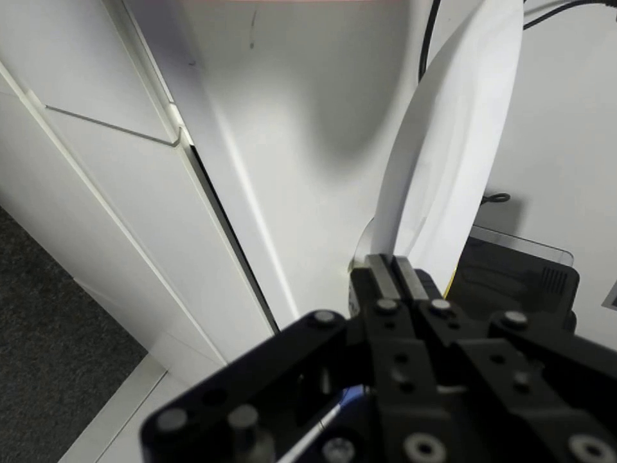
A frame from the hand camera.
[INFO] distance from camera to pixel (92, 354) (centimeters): 138
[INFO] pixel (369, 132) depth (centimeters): 42
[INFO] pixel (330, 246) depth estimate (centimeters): 42
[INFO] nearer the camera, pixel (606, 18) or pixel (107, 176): pixel (107, 176)
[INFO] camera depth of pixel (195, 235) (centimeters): 40
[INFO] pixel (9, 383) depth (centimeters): 117
